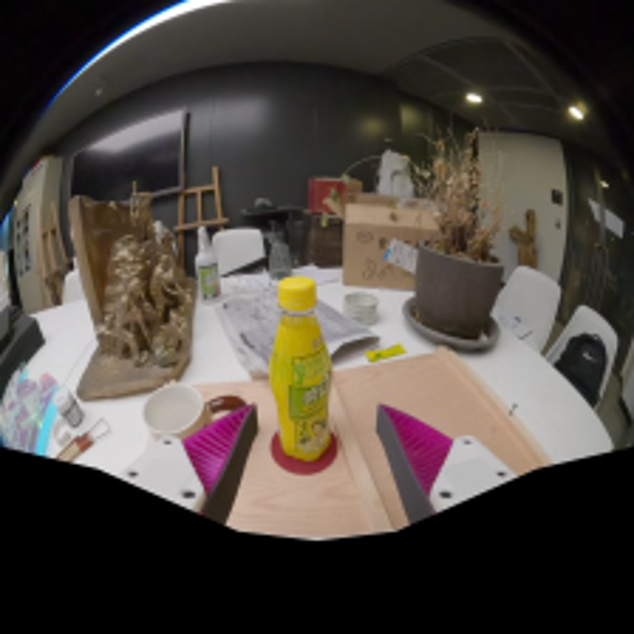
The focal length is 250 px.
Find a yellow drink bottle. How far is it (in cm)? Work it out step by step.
Position in the image: (301, 360)
Edges: (270, 369), (329, 369)
Span in the image = 329 - 270 = 59 px
Physical span ~ 5.4 cm
Distance from the camera = focal length * physical span / span in the image = 250 * 5.4 / 59 = 22.9 cm
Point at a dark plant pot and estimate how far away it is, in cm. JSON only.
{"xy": [454, 295], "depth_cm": 46.5}
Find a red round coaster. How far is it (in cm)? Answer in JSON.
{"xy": [324, 459], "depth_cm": 28.2}
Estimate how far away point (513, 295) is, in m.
1.122
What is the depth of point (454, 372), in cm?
43.1
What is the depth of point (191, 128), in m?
1.555
